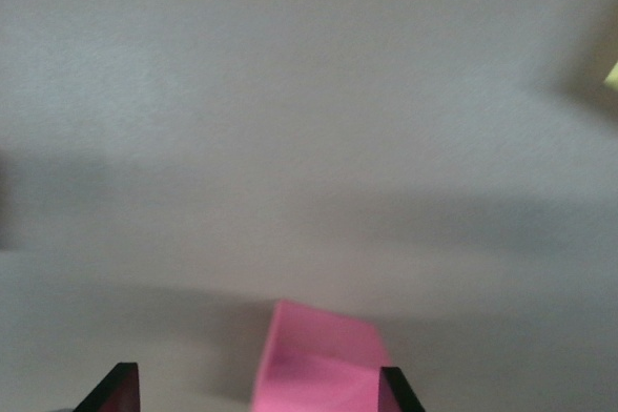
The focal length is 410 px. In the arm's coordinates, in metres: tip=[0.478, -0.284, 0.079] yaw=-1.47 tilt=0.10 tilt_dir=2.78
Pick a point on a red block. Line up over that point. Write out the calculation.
Red block: pixel (318, 388)
Going straight down, the gripper lands at: (266, 351)
Gap right in the image ≈ 0.024 m
Gap up in the image ≈ -0.017 m
Image right, in the arm's axes = (cos(yaw), sin(yaw)) = (cos(-1.47), sin(-1.47)) = (0.101, -0.995)
Image up, in the arm's axes = (-sin(yaw), cos(yaw)) = (0.995, 0.101)
Move = gap right × image right + gap up × image up = 0.024 × (0.101, -0.995) + (-0.017) × (0.995, 0.101) = (-0.014, -0.026) m
Goal = tip + move = (0.478, -0.284) + (-0.014, -0.026) = (0.464, -0.310) m
Length of the move = √((-0.014)² + (-0.026)²) = 0.030 m
Lined up before moving (within 0.02 m)? 0.030 ≥ 0.02, so no
